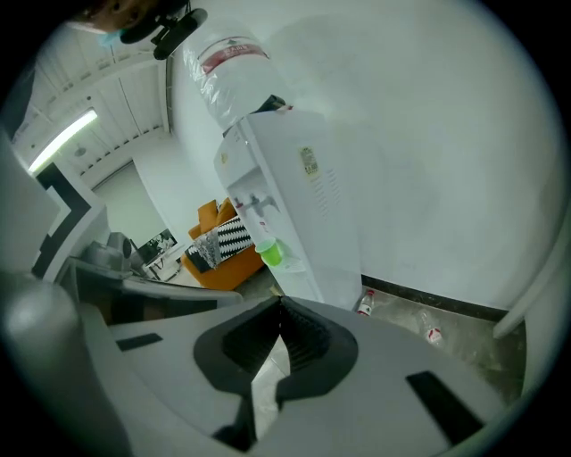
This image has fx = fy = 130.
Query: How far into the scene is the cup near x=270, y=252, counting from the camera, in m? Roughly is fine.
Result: It's 0.40 m away.
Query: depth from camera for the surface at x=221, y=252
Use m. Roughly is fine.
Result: Close to 0.77 m.
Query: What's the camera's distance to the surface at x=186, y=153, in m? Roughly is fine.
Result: About 2.03 m from the camera.
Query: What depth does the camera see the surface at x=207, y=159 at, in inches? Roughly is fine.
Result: Estimated at 55 in.
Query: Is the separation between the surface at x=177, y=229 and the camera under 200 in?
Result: yes
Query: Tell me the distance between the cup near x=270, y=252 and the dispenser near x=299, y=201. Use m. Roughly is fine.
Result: That's roughly 0.19 m.
